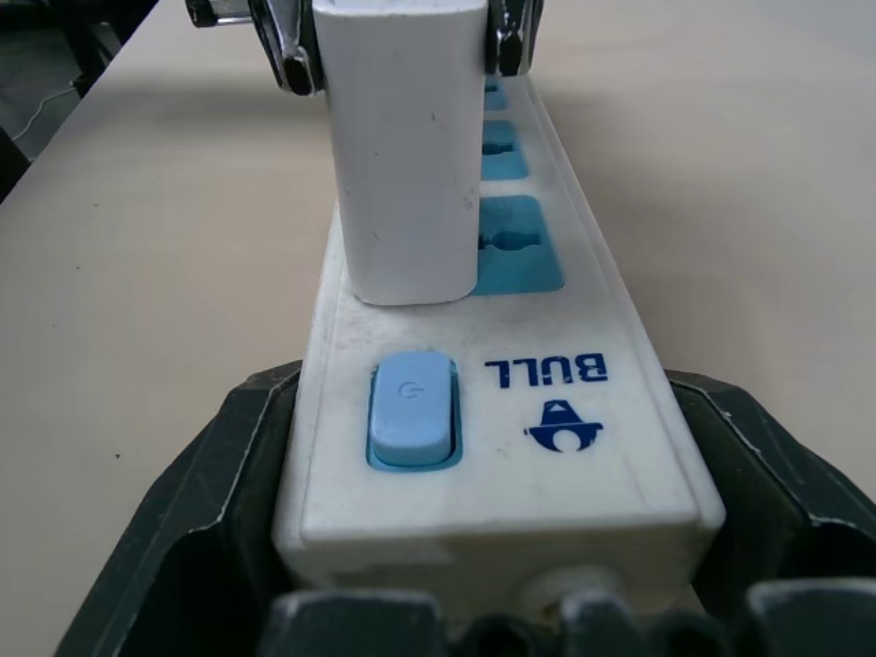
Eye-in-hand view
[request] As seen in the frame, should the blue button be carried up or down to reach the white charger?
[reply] up
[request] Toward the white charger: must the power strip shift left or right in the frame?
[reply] left
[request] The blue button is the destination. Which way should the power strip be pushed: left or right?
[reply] left
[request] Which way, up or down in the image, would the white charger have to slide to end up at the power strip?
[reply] down
